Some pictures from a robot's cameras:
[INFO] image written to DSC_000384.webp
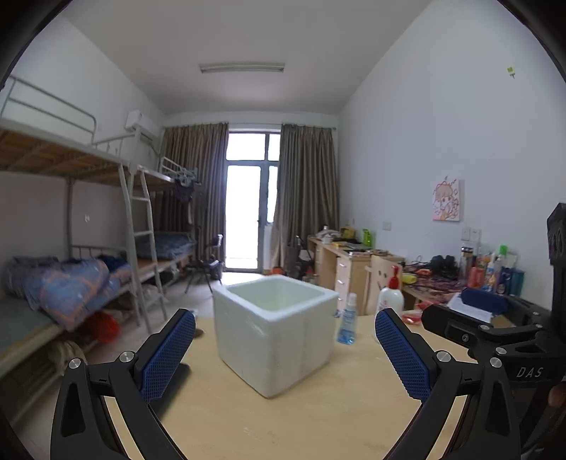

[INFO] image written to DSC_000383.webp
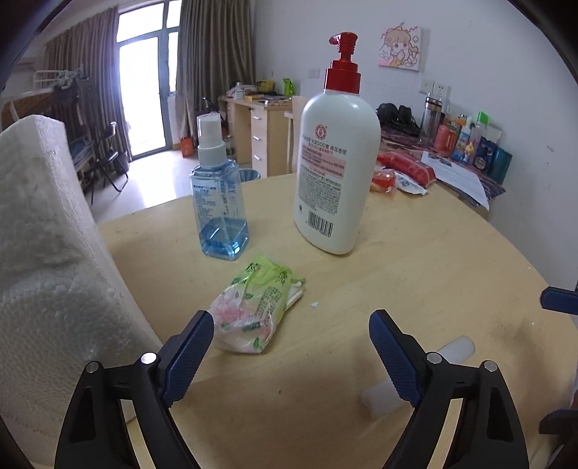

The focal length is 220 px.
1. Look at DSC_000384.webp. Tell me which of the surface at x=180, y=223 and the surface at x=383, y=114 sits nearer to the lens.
The surface at x=383, y=114
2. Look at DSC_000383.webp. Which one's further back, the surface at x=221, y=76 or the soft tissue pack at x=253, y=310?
The surface at x=221, y=76
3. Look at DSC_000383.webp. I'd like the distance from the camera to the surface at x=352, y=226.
20 centimeters
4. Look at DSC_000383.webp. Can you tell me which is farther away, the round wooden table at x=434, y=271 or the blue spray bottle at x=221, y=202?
The round wooden table
